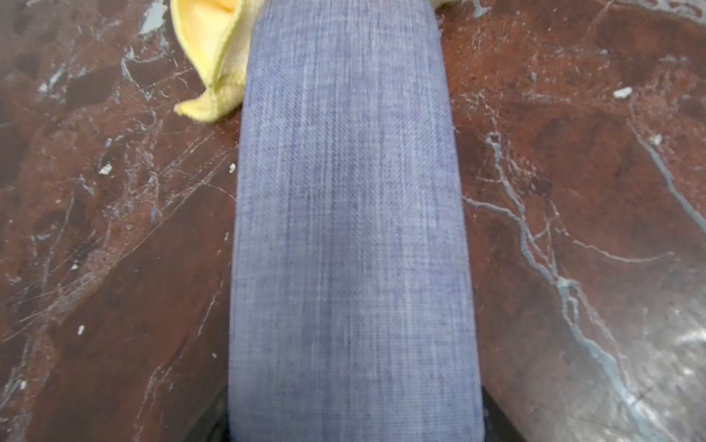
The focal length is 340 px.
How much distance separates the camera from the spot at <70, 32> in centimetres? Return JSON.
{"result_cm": 18.9}
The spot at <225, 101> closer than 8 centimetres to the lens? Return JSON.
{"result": false}
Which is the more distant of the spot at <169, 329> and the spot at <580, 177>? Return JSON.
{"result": "spot at <169, 329>"}
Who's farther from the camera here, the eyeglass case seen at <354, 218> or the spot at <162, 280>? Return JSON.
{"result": "spot at <162, 280>"}
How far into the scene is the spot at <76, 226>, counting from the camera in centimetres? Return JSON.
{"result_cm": 15.4}
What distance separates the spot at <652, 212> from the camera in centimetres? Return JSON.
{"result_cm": 10.0}
